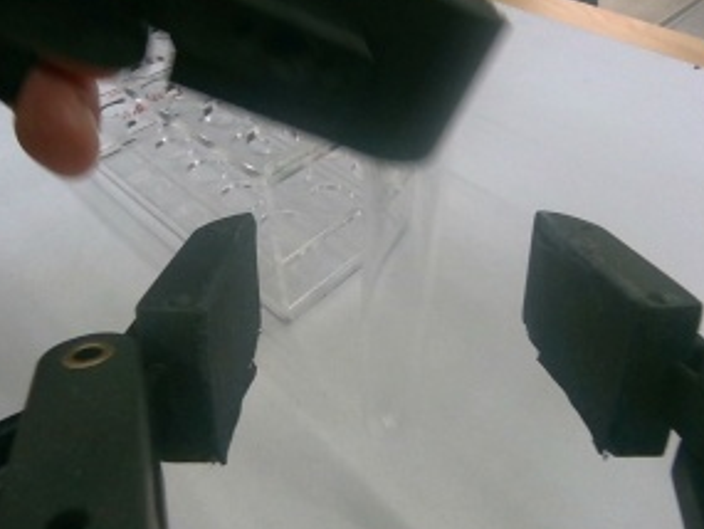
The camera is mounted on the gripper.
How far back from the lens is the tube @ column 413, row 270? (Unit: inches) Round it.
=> 9 in.
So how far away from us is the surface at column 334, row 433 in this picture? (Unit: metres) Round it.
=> 0.18 m.
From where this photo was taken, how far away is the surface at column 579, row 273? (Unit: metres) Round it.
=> 0.08 m.
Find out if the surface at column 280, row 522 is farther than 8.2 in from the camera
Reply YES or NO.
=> NO.
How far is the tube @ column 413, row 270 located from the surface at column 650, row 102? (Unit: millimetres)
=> 208 mm.
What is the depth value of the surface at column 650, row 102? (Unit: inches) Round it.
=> 13 in.
